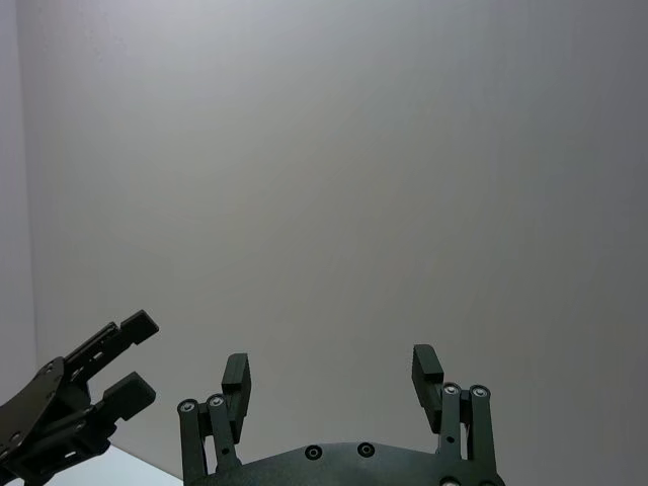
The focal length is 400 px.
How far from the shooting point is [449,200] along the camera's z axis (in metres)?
0.365

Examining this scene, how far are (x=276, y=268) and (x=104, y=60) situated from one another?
0.471 m

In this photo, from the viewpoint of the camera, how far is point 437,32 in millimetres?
353

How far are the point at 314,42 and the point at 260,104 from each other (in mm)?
96

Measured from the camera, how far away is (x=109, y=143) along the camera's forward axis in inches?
25.40

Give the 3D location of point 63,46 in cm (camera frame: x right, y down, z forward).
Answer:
(-45.6, -35.0, 70.0)

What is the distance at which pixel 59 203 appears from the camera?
0.740m

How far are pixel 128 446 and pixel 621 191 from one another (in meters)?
0.766

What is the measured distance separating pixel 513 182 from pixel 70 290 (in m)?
0.768

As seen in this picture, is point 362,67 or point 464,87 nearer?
point 464,87

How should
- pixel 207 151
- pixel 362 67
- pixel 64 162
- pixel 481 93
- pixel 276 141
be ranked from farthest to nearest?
pixel 64 162 → pixel 207 151 → pixel 276 141 → pixel 362 67 → pixel 481 93

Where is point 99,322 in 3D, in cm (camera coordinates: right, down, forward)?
(-38.9, 13.9, 69.7)

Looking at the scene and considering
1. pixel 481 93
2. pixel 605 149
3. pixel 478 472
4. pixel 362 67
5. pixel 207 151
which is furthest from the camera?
pixel 207 151

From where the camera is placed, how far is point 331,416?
17.83 inches

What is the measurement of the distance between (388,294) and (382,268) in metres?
0.026

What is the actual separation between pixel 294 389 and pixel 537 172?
0.349 metres

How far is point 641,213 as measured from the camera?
0.294m

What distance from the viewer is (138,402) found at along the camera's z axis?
20.3cm

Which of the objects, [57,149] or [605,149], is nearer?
[605,149]

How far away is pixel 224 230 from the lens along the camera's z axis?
1.703 feet

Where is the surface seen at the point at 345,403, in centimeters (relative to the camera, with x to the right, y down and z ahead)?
(2.8, 17.8, 44.2)

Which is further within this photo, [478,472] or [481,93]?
[481,93]

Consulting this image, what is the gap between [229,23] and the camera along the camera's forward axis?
48.9cm
